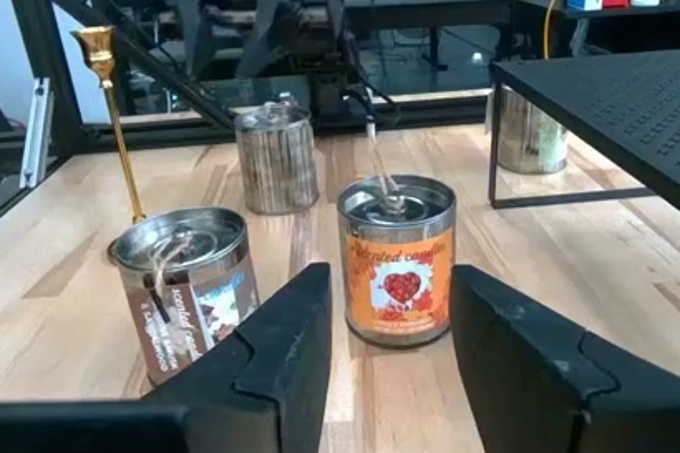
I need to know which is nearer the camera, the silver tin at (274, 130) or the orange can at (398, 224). It's the orange can.
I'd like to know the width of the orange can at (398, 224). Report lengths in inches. Maybe 2.7 inches.
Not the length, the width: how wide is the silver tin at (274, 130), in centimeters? It measures about 7.1 centimeters.
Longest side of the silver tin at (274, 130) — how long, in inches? It's about 4.3 inches long.
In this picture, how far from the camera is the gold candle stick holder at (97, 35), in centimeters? Somewhere near 40.7 centimeters.
